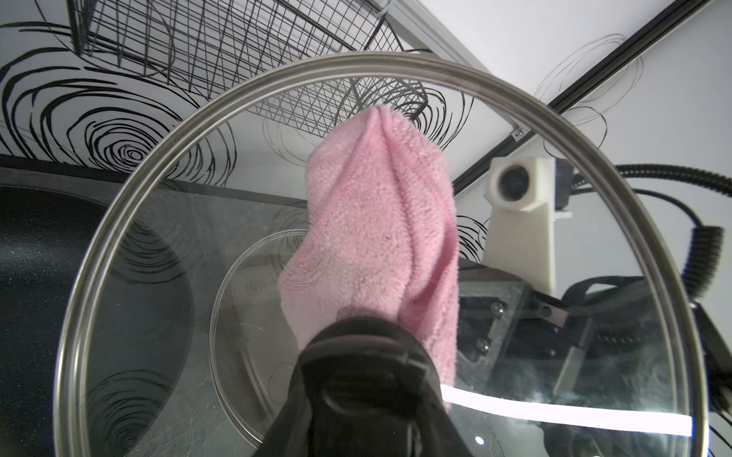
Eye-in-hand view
Estimate depth: point 434,297. Answer: It's 4.1 inches away.
Point 584,254 or point 523,265, which one's closer? Answer: I'd say point 523,265.
For the log: distance between point 141,107 and point 296,68? Answer: 15.5 inches
Point 90,302 is how far from the camera? Answer: Point 90,302 sits about 5.0 inches away.
Not the pixel distance, the real one: how far is point 523,265 from point 90,302? Answer: They're about 9.7 inches apart.
Point 533,239 — depth? Answer: Its depth is about 6.5 inches.
